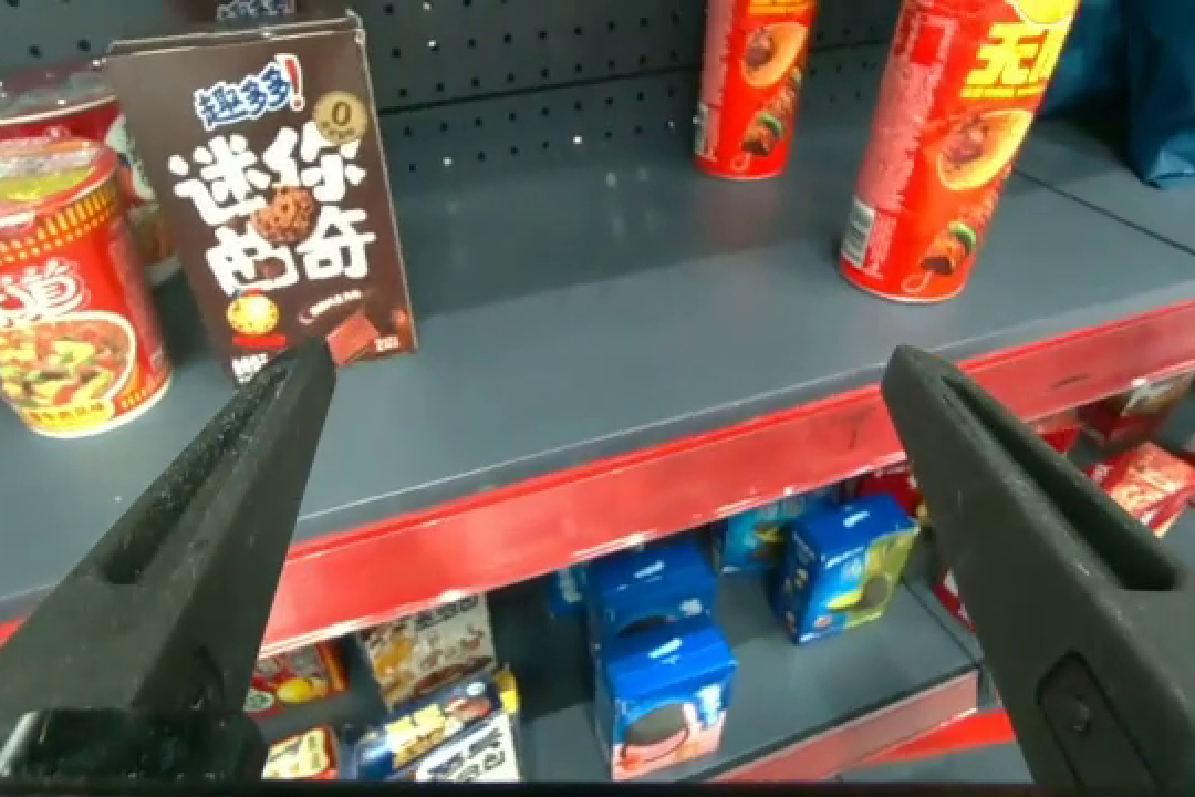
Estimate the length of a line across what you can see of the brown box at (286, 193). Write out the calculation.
True size: about 8.4 cm
Edge pixels: (164, 214), (385, 177)
Size in pixels = sqrt((385 - 164)^2 + (214 - 177)^2) = 224 px
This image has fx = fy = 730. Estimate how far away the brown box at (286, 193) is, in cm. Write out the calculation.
Distance = focal length * true size / size in pixels = 730 * 8.4 / 224 = 27.4 cm
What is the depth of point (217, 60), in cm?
24.9
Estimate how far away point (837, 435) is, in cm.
32.9
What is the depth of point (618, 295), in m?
0.392
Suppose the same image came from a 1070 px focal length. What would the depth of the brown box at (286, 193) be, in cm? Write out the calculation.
Distance = focal length * true size / size in pixels = 1070 * 8.4 / 224 = 40.1 cm
